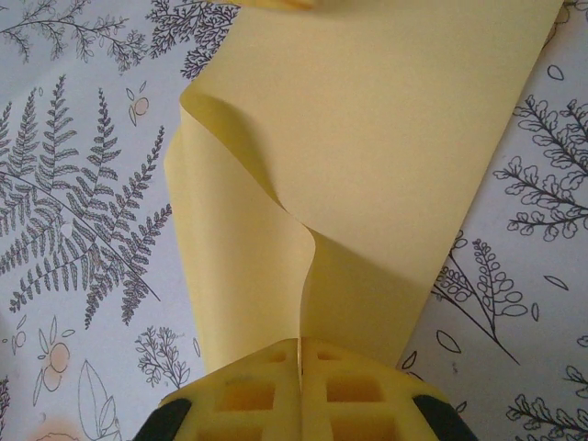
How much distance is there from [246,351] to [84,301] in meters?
0.071

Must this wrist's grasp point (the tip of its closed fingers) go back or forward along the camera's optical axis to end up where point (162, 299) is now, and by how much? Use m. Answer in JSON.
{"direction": "forward", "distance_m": 0.026}

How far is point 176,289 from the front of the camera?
0.387 ft

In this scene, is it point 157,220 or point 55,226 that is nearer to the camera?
point 157,220

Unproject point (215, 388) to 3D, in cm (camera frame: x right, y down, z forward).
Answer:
(-1.5, 3.1, 6.7)

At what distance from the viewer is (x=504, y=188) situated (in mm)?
87

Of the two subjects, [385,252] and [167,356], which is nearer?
[385,252]

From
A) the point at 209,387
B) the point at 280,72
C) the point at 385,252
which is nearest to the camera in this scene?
the point at 209,387

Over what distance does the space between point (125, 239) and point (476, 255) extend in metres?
0.115

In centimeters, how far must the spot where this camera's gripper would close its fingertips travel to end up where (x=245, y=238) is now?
3.7

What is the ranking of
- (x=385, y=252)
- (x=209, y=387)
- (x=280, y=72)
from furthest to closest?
(x=280, y=72) > (x=385, y=252) > (x=209, y=387)

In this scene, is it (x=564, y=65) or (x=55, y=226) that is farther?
(x=55, y=226)

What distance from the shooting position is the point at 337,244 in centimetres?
9.8

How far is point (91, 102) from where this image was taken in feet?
0.500

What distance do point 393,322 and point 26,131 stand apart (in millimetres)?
183

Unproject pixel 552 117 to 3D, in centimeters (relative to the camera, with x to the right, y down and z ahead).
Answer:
(6.2, -2.5, 8.6)

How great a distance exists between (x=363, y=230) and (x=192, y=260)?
0.186ft

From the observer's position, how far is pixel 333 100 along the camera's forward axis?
105 mm

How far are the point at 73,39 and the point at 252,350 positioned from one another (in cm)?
16.4

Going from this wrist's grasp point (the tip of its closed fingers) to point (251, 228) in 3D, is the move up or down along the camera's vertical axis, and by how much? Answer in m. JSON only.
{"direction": "up", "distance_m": 0.033}

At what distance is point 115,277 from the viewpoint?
0.423 feet

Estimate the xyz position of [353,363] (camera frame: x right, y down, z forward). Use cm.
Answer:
(1.2, 3.0, 7.5)

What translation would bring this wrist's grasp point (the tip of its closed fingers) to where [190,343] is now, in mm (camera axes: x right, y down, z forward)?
(-35, 3, 19)

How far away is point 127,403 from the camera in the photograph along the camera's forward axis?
11.7 cm

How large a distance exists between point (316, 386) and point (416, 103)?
7.4 cm

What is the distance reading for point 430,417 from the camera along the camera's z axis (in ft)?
0.185

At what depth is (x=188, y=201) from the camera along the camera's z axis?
12.0 centimetres
